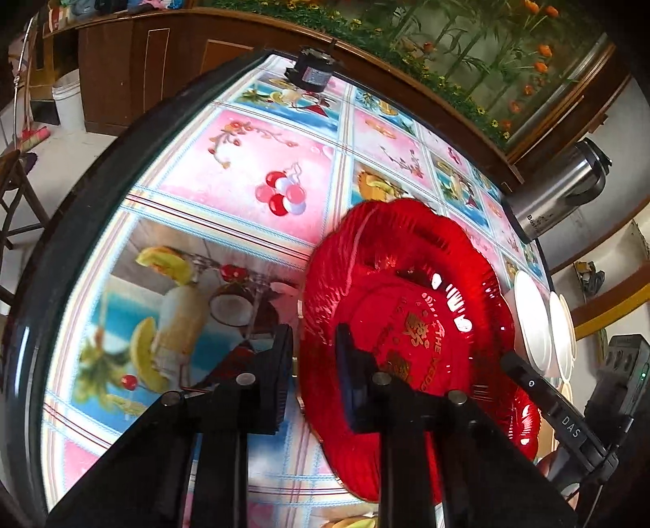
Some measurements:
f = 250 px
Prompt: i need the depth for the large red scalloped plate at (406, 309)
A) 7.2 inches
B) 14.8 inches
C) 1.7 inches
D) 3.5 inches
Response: A

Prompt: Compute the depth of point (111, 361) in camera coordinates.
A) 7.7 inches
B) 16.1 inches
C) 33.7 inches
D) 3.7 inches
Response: D

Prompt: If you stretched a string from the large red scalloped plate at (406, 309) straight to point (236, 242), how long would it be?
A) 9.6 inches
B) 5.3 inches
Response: B

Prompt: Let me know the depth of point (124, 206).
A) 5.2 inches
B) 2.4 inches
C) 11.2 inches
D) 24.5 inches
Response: A

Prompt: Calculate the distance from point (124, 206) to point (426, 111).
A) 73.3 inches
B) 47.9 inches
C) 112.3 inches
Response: B

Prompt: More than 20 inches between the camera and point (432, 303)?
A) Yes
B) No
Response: B

